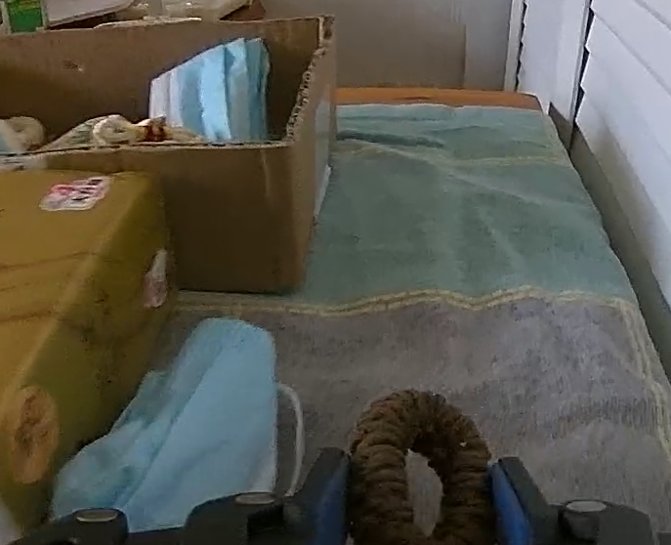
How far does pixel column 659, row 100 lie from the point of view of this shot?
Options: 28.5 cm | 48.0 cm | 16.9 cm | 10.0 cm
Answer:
28.5 cm
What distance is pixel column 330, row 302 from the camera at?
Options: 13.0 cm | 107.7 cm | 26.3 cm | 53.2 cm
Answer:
26.3 cm
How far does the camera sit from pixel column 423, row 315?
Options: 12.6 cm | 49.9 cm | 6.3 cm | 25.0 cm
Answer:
25.0 cm
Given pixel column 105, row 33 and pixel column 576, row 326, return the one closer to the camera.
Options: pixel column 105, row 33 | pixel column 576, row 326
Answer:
pixel column 576, row 326
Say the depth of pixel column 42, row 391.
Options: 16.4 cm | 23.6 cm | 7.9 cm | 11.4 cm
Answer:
16.4 cm
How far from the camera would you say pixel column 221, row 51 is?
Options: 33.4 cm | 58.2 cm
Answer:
33.4 cm
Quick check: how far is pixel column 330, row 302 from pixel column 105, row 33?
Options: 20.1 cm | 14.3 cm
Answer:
20.1 cm
